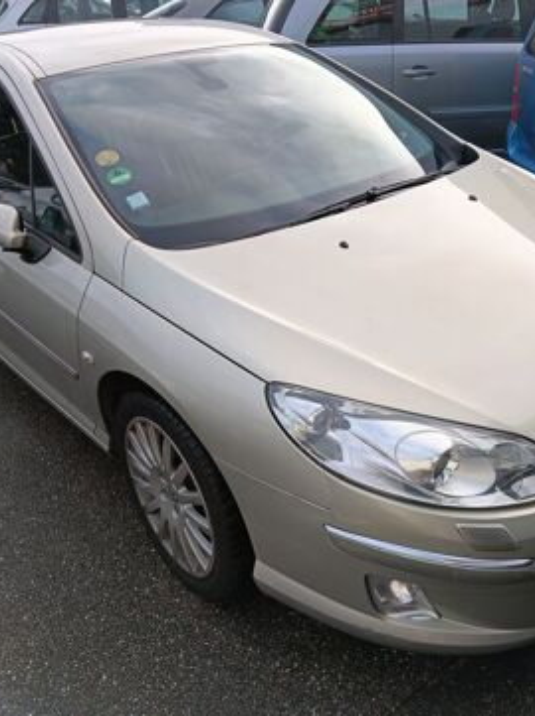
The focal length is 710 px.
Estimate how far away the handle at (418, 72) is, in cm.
565.9
